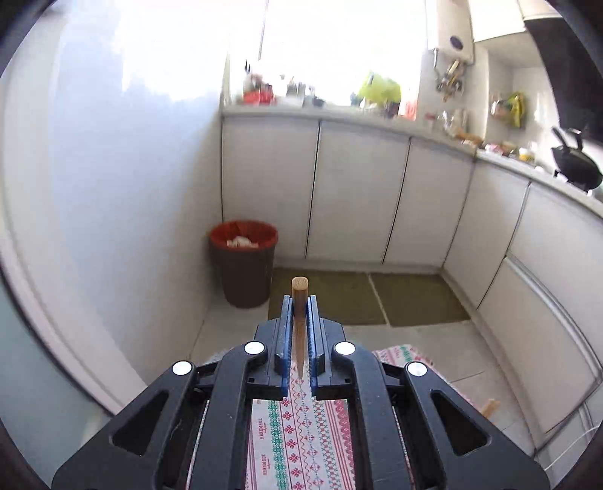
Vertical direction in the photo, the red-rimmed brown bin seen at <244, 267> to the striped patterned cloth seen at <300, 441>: down.
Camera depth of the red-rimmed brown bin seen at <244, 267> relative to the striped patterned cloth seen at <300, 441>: farther.
